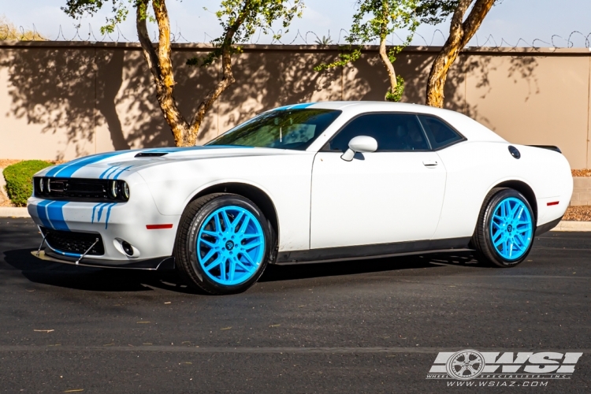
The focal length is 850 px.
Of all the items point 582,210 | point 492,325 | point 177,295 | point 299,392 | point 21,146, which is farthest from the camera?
point 21,146

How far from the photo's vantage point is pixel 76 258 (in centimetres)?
636

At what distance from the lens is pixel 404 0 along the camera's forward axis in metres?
16.2

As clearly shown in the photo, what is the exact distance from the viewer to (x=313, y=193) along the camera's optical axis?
672 cm

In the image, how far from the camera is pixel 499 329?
17.7 feet

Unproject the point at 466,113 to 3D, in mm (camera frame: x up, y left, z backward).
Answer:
(1883, -3845, -19156)

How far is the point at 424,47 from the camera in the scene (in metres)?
18.9

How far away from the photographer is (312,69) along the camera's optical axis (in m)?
19.0

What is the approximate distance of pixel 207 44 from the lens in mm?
18797

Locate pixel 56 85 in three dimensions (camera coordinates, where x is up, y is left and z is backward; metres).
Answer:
(2.49, 5.34, -19.08)

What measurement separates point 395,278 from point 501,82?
41.1 feet

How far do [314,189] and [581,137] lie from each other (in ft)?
45.4

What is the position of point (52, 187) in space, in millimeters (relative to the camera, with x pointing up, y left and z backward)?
(70, 1867, -6559)

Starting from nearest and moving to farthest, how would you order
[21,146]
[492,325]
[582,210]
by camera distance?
[492,325], [582,210], [21,146]

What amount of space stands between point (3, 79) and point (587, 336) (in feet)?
54.0

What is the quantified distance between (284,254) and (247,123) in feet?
5.63

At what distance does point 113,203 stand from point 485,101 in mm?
14301

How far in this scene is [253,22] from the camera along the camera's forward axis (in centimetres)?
1608

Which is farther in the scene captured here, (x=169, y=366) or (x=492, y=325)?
(x=492, y=325)

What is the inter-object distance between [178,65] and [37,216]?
1274 cm

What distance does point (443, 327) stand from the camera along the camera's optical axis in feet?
17.9

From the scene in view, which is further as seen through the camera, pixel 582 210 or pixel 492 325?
pixel 582 210

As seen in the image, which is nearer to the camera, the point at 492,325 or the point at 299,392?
the point at 299,392
